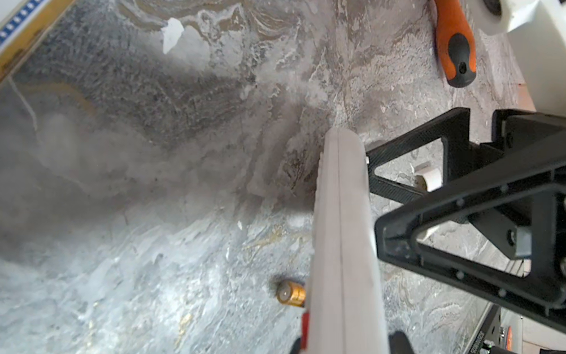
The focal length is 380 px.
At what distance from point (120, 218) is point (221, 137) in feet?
0.152

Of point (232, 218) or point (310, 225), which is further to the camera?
point (310, 225)

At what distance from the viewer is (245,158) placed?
0.574ft

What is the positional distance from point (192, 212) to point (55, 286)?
1.86 inches

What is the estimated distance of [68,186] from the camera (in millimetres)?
129

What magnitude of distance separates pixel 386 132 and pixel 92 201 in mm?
190

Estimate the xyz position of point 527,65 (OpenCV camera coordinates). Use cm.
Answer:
(11.5, -4.9, 15.8)

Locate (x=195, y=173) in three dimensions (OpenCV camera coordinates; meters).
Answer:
(-0.033, -0.002, 0.158)

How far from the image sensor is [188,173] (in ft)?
0.512

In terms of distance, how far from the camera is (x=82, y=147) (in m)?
0.130

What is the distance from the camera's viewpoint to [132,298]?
14.7cm

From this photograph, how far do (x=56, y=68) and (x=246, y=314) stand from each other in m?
0.120

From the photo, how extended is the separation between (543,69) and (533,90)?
1.5 cm

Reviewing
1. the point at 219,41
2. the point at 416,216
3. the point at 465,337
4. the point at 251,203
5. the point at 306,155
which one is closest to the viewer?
the point at 416,216

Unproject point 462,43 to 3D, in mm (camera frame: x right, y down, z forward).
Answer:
(152, -105, 293)

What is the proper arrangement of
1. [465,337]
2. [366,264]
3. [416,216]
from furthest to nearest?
[465,337] > [416,216] > [366,264]

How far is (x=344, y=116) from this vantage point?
0.225 meters

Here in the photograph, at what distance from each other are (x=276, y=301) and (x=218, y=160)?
0.251 feet

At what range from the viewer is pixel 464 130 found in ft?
0.685

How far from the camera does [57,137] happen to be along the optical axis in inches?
4.92

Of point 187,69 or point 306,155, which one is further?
point 306,155

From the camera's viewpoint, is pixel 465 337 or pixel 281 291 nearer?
pixel 281 291

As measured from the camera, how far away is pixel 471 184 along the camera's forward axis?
129 millimetres
